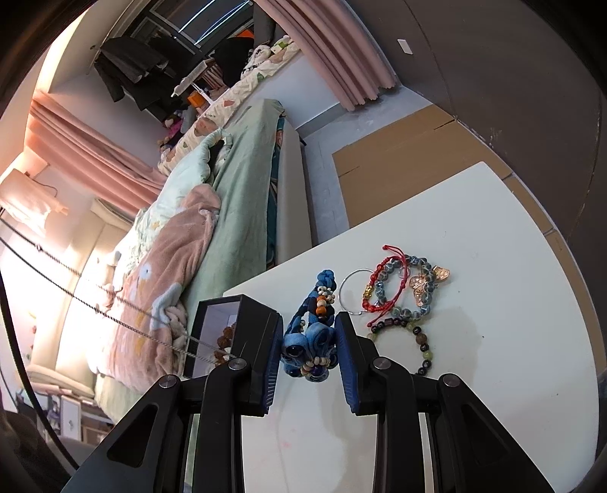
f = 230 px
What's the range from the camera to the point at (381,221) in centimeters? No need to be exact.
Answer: 26
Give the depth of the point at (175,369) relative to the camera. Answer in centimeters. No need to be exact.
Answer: 37
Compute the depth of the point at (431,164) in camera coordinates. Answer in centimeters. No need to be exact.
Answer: 79
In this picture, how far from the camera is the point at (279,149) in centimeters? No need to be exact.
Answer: 102
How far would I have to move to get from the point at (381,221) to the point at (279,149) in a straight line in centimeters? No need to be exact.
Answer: 93
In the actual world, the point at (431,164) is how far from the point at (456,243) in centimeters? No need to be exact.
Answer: 79
